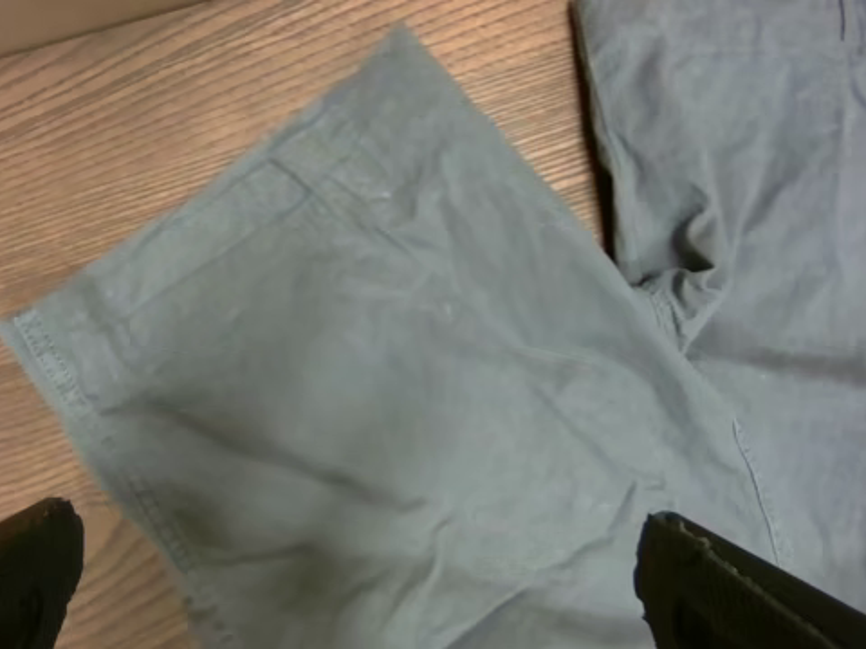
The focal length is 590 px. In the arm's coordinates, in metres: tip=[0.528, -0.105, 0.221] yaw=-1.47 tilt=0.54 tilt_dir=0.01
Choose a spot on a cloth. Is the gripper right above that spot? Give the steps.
Cloth: at (383, 402)
Spot straight below the gripper: (336, 421)
Error right in the image ≈ 0.025 m
Error up in the image ≈ 0.011 m
Image right, in the arm's axes = (cos(yaw), sin(yaw)) = (cos(-1.47), sin(-1.47)) = (0.101, -0.995)
Image up, in the arm's axes = (-sin(yaw), cos(yaw)) = (0.995, 0.101)
Move = error right × image right + error up × image up = 0.025 × (0.101, -0.995) + 0.011 × (0.995, 0.101) = (0.013, -0.024) m
Goal = tip + move = (0.528, -0.105) + (0.013, -0.024) = (0.541, -0.129) m
Length of the move = √(0.013² + (-0.024)²) = 0.027 m
Lined up (within 0.02 m)? 0.027 ≥ 0.02, so no
